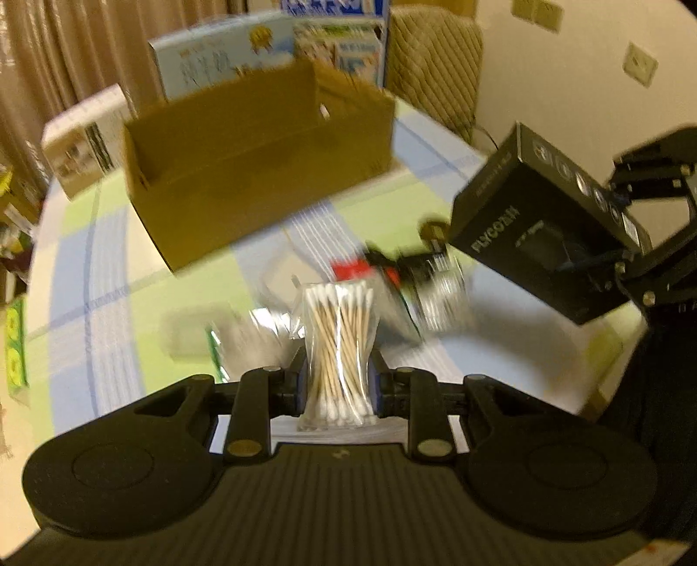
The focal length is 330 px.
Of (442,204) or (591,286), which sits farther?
(442,204)

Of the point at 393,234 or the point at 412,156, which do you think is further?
the point at 412,156

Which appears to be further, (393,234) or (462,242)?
(393,234)

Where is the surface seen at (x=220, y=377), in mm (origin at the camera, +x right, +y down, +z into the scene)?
(-112, 94, 277)

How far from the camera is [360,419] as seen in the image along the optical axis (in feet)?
0.395

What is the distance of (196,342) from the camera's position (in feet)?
1.006

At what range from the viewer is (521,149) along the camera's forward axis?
0.413ft

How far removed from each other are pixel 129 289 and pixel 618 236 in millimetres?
466

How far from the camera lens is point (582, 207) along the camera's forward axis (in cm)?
12.5

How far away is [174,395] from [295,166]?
0.313 meters

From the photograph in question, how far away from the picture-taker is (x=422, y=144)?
527 millimetres

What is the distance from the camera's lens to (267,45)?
49.7 cm

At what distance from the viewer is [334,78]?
0.441m

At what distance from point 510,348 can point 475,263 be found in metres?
0.115

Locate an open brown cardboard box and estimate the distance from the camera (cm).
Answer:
(262,174), 33.2 cm

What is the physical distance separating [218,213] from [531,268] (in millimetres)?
303

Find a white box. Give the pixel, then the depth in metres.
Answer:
(83, 144), 0.400 metres

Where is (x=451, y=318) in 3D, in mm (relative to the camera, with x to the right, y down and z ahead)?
(109, 42, 307)

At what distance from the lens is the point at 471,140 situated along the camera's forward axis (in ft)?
3.426
